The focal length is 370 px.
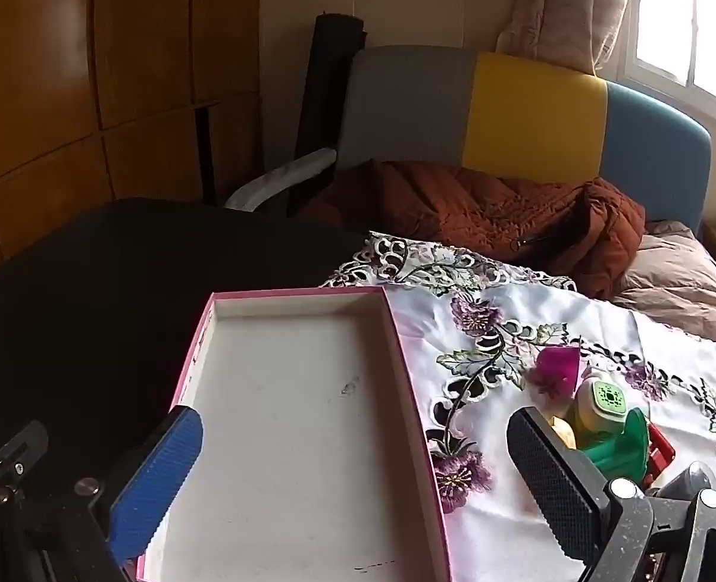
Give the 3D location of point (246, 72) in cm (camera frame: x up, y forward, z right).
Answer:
(88.8, 124.6, -44.9)

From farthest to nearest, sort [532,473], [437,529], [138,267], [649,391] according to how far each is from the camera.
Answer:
[138,267] > [649,391] > [437,529] > [532,473]

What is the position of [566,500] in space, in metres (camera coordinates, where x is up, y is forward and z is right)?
(-0.050, 0.067, 0.051)

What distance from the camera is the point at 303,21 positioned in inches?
45.19

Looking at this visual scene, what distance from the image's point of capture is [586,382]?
284 millimetres

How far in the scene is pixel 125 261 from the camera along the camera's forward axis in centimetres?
50.6

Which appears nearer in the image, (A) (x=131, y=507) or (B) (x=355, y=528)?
(A) (x=131, y=507)

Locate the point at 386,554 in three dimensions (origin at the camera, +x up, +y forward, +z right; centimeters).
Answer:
(-17.3, 19.5, 1.9)

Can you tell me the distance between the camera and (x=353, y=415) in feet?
0.96

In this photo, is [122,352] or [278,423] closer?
[278,423]

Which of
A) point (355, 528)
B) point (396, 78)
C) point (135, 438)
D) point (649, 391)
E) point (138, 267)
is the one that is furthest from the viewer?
point (396, 78)

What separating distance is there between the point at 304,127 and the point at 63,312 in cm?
100.7

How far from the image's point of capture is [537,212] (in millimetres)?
700

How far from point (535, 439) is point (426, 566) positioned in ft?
0.55

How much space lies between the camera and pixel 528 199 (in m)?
0.75

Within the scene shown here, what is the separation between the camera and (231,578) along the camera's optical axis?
0.17 meters

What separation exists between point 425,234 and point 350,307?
0.35 m

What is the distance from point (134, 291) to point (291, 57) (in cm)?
125.7

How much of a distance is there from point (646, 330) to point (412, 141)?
0.79 metres

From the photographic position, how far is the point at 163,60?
0.87 m

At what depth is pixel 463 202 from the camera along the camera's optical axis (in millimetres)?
780

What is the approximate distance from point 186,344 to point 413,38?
123.4 centimetres

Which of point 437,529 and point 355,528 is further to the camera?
point 355,528
